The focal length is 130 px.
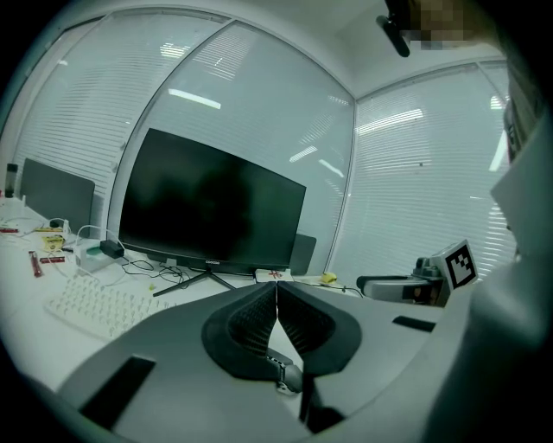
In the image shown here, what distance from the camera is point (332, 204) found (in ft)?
2.780

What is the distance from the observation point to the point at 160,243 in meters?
0.308

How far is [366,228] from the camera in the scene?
72.6 cm

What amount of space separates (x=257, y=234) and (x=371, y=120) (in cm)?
124.3

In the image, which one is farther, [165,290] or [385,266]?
[385,266]

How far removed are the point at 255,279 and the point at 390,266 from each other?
0.707 m

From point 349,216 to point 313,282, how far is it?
0.517 metres

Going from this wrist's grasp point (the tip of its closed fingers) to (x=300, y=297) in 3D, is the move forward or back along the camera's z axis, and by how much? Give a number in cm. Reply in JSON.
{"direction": "back", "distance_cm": 3.3}

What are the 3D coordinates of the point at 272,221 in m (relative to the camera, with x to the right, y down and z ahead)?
(-0.011, 0.006, 0.487)

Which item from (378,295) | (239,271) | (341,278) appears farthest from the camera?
(341,278)

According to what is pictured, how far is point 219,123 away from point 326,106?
0.786 metres

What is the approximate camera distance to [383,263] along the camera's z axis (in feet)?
1.931

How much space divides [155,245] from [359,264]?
98.8 centimetres

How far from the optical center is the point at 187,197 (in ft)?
1.113

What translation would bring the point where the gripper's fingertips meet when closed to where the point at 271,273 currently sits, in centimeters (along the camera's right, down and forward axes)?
(-2.4, 17.9, 42.4)

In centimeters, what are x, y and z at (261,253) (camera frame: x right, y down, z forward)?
(-5.3, 12.9, 47.8)

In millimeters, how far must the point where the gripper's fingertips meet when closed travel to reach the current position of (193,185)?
374

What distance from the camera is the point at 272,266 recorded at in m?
0.510

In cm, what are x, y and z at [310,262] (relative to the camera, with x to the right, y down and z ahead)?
(23.1, 28.3, 81.8)

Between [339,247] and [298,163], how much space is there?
632 mm

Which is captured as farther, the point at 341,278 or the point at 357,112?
the point at 357,112

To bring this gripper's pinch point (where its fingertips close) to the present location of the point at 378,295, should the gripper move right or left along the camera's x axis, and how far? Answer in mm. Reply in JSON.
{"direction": "right", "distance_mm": 137}

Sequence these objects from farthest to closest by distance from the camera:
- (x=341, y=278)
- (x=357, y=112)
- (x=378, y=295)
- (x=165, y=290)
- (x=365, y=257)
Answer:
(x=357, y=112) → (x=341, y=278) → (x=365, y=257) → (x=165, y=290) → (x=378, y=295)

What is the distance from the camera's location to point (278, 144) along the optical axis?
0.622 metres

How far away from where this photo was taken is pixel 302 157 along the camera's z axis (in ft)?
2.286

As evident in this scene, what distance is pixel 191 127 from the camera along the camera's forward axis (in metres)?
0.431

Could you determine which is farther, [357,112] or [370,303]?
[357,112]
